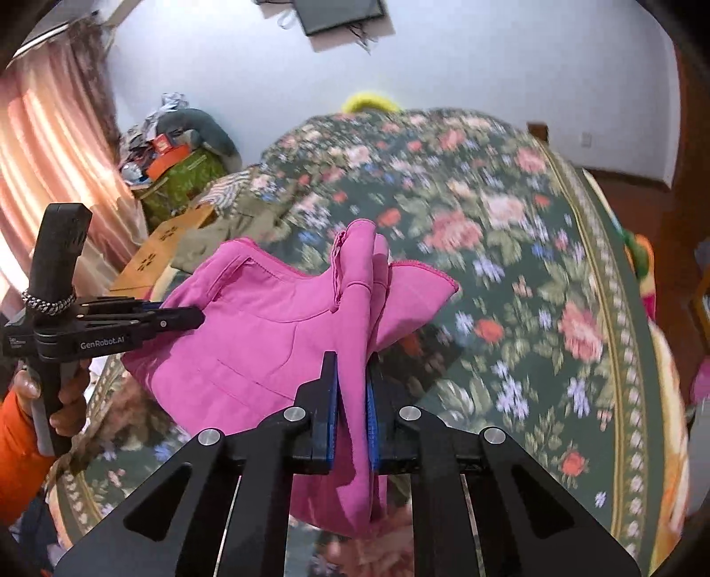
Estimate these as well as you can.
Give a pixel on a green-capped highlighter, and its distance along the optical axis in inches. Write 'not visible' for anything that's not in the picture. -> not visible
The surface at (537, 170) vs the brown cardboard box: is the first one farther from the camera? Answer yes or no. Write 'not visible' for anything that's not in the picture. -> No
